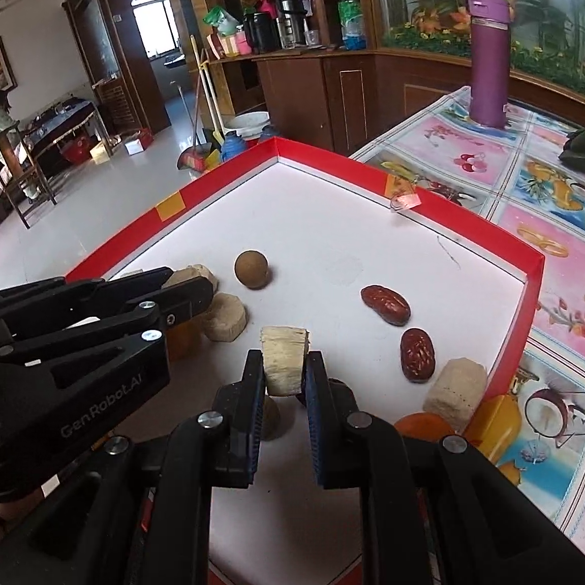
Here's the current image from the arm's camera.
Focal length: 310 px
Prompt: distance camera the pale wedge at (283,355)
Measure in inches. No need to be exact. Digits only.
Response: 5

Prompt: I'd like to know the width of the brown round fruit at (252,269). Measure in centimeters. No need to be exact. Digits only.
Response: 2

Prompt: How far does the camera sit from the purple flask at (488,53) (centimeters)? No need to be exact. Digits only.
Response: 28

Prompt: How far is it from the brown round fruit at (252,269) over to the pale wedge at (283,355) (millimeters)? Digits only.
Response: 80

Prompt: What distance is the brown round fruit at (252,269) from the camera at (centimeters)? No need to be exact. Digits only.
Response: 19

